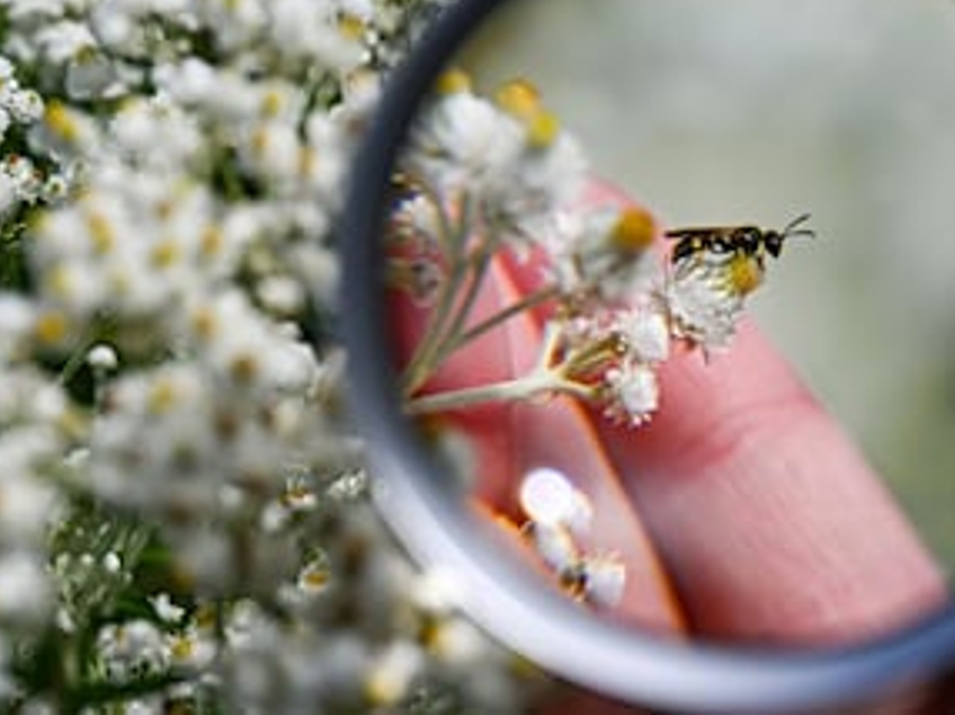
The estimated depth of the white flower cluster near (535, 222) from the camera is 253 millimetres.
